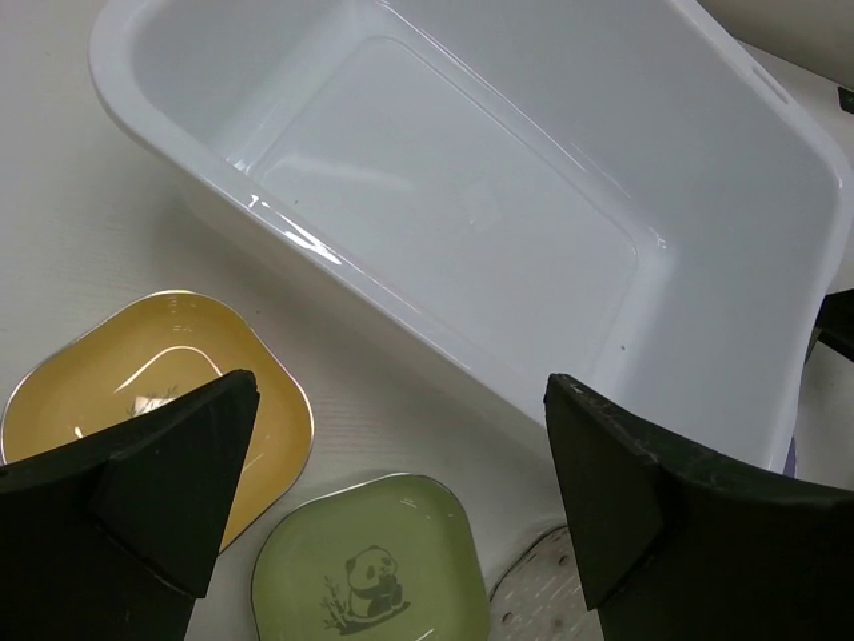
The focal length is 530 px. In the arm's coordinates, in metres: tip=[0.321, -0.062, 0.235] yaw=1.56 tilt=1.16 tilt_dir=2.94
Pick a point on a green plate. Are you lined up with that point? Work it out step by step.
Green plate: at (371, 561)
Spot straight below the gripper: (286, 420)
Error right in the picture ≈ 0.064 m
Error up in the picture ≈ -0.091 m
Picture right, in the arm's axes = (cos(yaw), sin(yaw)) = (cos(1.56), sin(1.56)) = (0.011, 1.000)
Picture up, in the arm's axes = (-sin(yaw), cos(yaw)) = (-1.000, 0.011)
Move = error right × picture right + error up × picture up = 0.064 × (0.011, 1.000) + (-0.091) × (-1.000, 0.011) = (0.092, 0.063) m
New position = tip + move = (0.321, -0.062) + (0.092, 0.063) = (0.413, 0.001) m
Distance to move = √(0.092² + 0.063²) = 0.112 m
Lined up (within 0.02 m)? 0.112 ≥ 0.02, so no
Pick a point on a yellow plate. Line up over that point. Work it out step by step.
Yellow plate: at (170, 341)
Spot straight below the gripper: (286, 420)
Error right in the picture ≈ -0.073 m
Error up in the picture ≈ 0.048 m
Picture right, in the arm's axes = (cos(yaw), sin(yaw)) = (cos(1.56), sin(1.56)) = (0.011, 1.000)
Picture up, in the arm's axes = (-sin(yaw), cos(yaw)) = (-1.000, 0.011)
Move = error right × picture right + error up × picture up = -0.073 × (0.011, 1.000) + 0.048 × (-1.000, 0.011) = (-0.049, -0.072) m
New position = tip + move = (0.321, -0.062) + (-0.049, -0.072) = (0.272, -0.134) m
Distance to move = √((-0.049)² + (-0.072)²) = 0.087 m
Already lined up (within 0.02 m)? 0.087 ≥ 0.02, so no
